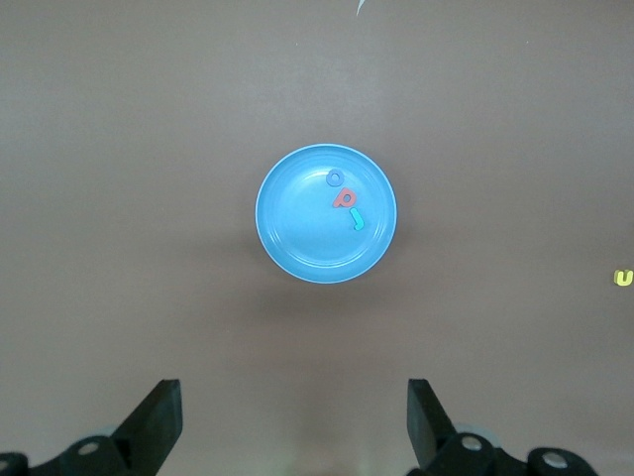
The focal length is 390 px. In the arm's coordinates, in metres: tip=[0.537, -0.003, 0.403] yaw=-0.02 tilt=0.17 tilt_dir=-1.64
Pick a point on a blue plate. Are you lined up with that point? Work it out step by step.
Blue plate: pixel (327, 202)
Where the gripper would land: (314, 215)
Gap right in the picture ≈ 0.019 m
Gap up in the picture ≈ 0.017 m
Picture right, in the arm's axes = (cos(yaw), sin(yaw)) = (cos(-0.02), sin(-0.02)) = (1.000, -0.020)
Picture up, in the arm's axes = (-sin(yaw), cos(yaw)) = (0.020, 1.000)
Move = gap right × picture right + gap up × picture up = 0.019 × (1.000, -0.020) + 0.017 × (0.020, 1.000) = (0.019, 0.017) m
New position = tip + move = (0.537, -0.003) + (0.019, 0.017) = (0.556, 0.014) m
Length of the move = √(0.019² + 0.017²) = 0.025 m
Lined up (within 0.02 m)? 0.025 ≥ 0.02, so no
